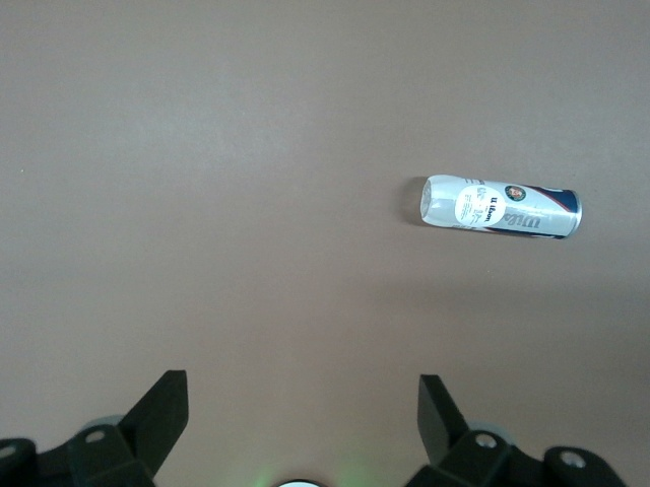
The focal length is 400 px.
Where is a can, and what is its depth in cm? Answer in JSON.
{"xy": [500, 207], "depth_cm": 54.6}
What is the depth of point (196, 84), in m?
0.597
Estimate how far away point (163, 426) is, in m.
0.129
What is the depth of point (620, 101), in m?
0.590
